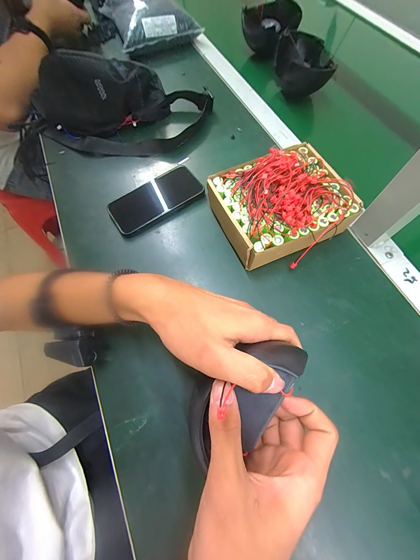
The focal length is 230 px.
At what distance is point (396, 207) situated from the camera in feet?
0.88

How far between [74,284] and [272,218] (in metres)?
0.23

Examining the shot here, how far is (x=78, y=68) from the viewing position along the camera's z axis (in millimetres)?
371

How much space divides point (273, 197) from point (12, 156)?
28.54 inches

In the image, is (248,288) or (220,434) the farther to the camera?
(248,288)

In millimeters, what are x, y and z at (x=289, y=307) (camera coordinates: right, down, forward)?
(102, 35, 295)

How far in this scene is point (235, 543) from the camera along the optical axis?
0.13 metres

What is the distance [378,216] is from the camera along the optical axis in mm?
292

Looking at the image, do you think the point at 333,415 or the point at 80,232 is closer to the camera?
the point at 333,415

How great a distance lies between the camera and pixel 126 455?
0.788 feet

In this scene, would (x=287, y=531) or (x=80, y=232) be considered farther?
(x=80, y=232)

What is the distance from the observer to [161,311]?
0.19 m

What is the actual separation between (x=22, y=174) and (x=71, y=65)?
42.6 cm

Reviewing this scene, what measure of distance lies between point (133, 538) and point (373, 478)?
23.7cm

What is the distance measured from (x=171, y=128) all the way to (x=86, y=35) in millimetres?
442

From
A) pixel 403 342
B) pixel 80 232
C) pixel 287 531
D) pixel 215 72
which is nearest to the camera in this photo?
pixel 287 531

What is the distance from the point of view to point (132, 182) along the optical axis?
385mm

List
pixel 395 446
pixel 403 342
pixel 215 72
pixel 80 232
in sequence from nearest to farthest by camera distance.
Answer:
pixel 395 446
pixel 403 342
pixel 80 232
pixel 215 72

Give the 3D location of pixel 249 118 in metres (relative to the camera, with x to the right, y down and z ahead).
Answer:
(0.076, -0.309, 0.438)

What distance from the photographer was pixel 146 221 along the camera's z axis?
1.123 ft

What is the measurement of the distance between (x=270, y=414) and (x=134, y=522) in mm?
177

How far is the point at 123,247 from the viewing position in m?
0.34

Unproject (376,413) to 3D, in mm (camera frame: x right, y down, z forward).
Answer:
(181, 146, 248)
